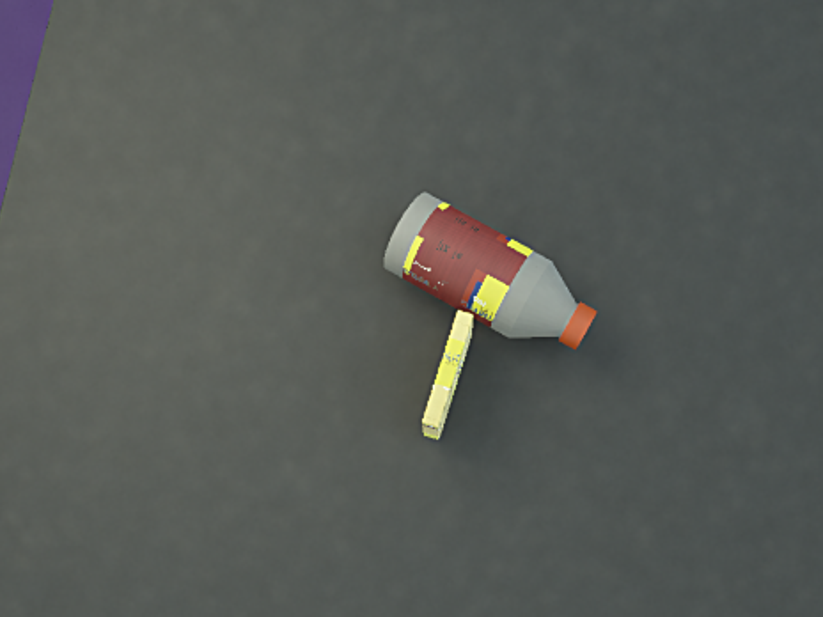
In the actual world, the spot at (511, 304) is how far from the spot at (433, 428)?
0.094 m
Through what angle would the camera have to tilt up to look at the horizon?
72 deg
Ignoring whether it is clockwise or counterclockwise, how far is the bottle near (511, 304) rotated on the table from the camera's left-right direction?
31 deg
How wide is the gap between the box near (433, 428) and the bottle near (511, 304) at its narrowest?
0.006 m
